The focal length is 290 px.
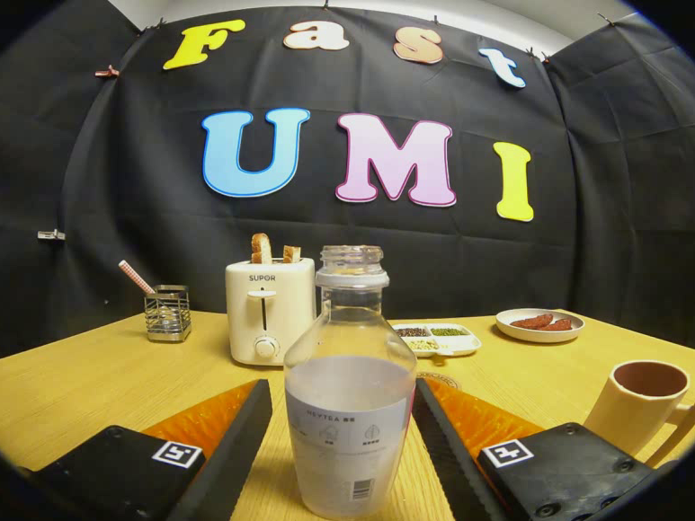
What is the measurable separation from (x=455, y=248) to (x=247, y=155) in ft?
2.16

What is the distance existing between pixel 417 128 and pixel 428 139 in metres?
0.05

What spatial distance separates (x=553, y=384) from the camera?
29.0cm

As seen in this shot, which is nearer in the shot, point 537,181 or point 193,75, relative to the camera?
point 193,75

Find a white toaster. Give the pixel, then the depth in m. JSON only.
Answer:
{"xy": [267, 311], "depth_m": 0.384}

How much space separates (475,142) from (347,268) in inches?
36.56

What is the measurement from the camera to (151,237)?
2.257ft

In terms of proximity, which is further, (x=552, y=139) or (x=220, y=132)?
(x=552, y=139)

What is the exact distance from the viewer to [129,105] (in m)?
0.64

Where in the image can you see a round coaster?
[439, 376]

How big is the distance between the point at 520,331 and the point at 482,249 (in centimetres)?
41.5

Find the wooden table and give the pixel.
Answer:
[63, 385]

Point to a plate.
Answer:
[539, 325]

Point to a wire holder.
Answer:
(167, 313)

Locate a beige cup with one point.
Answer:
[641, 409]

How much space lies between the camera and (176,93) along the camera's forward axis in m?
0.67

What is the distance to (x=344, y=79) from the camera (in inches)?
29.65

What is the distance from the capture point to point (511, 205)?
851 millimetres

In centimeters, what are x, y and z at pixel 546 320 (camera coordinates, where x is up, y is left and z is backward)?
(-15.5, -45.2, -54.7)

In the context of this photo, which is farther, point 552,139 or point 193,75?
point 552,139

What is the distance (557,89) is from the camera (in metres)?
0.89

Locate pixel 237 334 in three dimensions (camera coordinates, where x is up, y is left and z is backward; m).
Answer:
(-0.120, 0.156, -0.386)

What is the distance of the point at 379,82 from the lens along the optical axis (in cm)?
77.0
